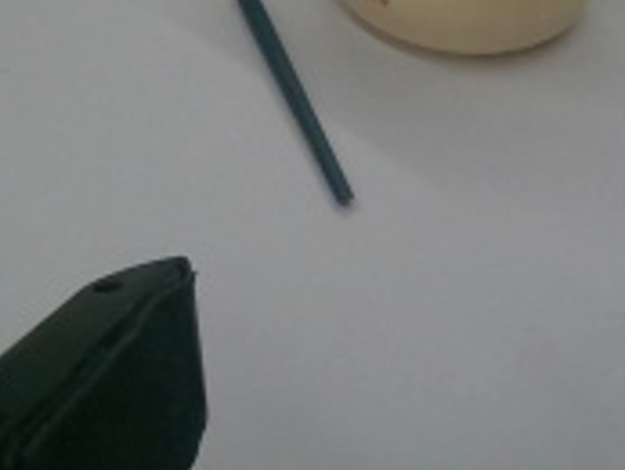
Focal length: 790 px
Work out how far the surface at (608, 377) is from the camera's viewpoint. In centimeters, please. Roughly 19.5 centimeters from the viewpoint.
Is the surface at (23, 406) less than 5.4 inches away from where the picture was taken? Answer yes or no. yes
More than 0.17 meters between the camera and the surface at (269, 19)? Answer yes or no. yes
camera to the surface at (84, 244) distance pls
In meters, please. Roughly 0.222 meters from the viewpoint.
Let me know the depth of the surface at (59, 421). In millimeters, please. About 69 millimeters.
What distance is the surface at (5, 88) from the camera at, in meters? 0.261 meters from the camera.
